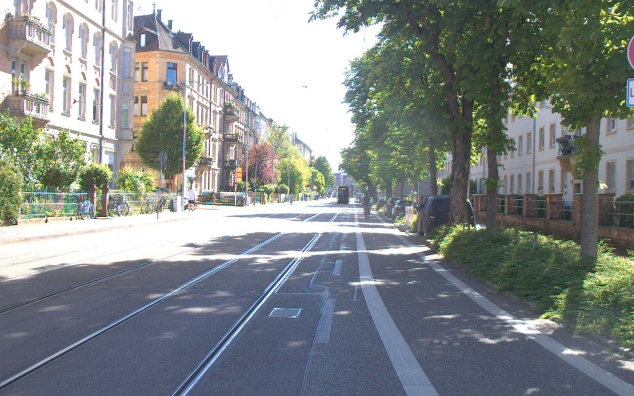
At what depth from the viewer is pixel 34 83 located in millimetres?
38074

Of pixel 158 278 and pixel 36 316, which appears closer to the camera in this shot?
pixel 36 316

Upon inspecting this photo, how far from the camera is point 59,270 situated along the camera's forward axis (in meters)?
12.1

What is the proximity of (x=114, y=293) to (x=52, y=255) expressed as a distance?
5772mm

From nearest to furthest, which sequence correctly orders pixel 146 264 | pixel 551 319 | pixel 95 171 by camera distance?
pixel 551 319 → pixel 146 264 → pixel 95 171

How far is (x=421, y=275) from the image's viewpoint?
12.9 meters

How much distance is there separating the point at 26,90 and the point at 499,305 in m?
32.0

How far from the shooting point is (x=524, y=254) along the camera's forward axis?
12138mm

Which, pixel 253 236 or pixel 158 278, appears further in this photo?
pixel 253 236

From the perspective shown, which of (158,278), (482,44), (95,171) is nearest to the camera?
(158,278)

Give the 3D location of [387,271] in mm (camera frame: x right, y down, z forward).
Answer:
(1379, 1379, 13260)

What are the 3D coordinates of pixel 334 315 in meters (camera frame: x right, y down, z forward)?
(0.22, 1.39, 8.40)

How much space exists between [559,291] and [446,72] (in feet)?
43.9

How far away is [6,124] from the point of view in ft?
93.8

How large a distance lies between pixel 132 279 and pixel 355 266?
469 cm

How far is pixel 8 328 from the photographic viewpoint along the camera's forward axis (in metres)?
7.19

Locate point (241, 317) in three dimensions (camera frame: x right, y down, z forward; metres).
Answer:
(-0.93, 1.39, 8.24)

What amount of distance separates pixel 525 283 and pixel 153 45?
217 ft

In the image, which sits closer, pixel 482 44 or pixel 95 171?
pixel 482 44

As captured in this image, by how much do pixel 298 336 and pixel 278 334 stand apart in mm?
220

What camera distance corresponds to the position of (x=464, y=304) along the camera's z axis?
9.53 metres

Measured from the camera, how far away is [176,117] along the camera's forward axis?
5731cm

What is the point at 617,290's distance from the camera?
333 inches
